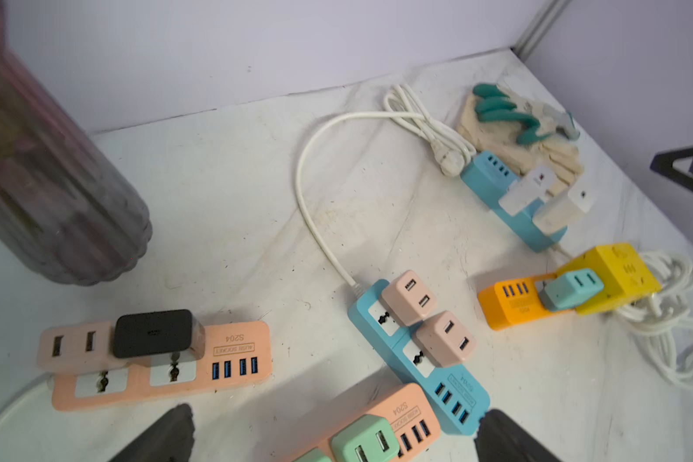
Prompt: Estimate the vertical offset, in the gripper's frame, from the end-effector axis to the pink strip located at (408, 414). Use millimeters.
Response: 152 millimeters down.

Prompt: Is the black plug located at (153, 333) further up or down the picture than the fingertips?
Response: Up.

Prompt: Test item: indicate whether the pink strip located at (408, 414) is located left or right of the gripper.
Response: Right.

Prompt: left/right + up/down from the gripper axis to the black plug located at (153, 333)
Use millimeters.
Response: 128 millimeters to the left / 46 millimeters down.

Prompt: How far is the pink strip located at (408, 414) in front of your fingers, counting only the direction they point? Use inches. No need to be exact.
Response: 5 inches.

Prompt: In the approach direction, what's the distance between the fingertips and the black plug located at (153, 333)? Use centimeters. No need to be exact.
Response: 10 centimeters.

